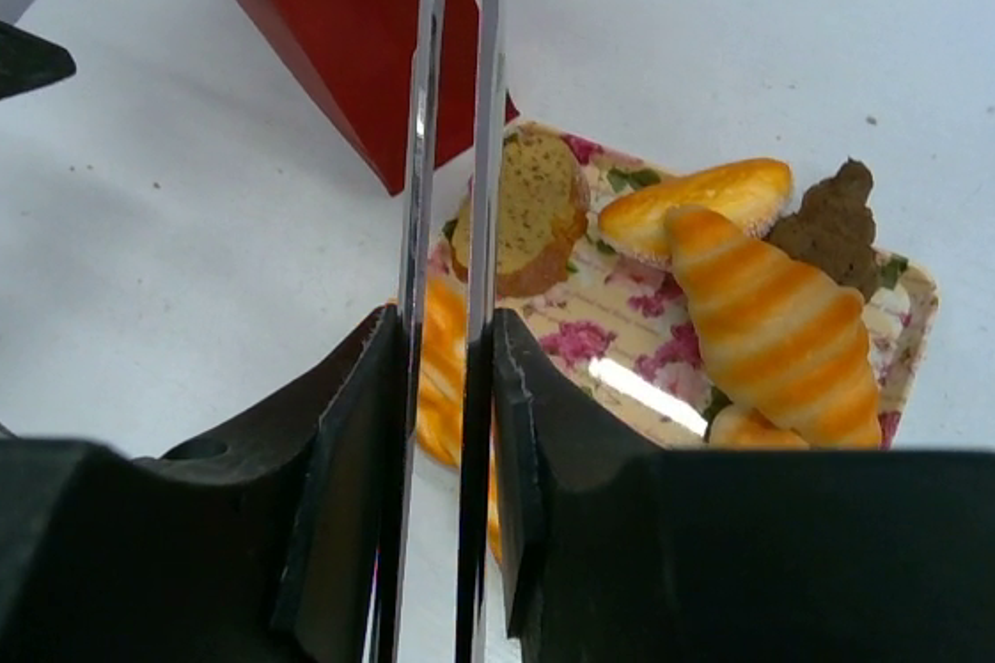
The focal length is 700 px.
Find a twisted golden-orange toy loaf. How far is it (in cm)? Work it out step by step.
Pixel: (783, 334)
Edges: (734, 400), (809, 265)
Span in the image = √((809 − 734)² + (400 − 265)²) = 154 px
Real span ≈ 7.8 cm
Depth = focal length × real span / span in the image = 700 × 7.8 / 154 = 35.5 cm
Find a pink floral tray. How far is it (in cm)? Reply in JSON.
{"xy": [612, 327], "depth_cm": 44.4}
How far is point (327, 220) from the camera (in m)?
0.52
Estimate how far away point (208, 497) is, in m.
0.05
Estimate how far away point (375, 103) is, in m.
0.42
